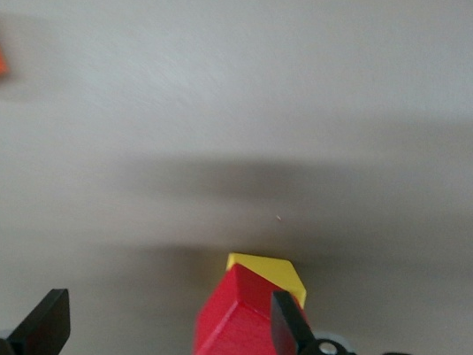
In which lateral direction, left or right, does the red block at pixel 234,346 sit relative to the gripper? Right.
Before grasping the yellow block at pixel 279,271, should you move the gripper right? (Y/N) Y.
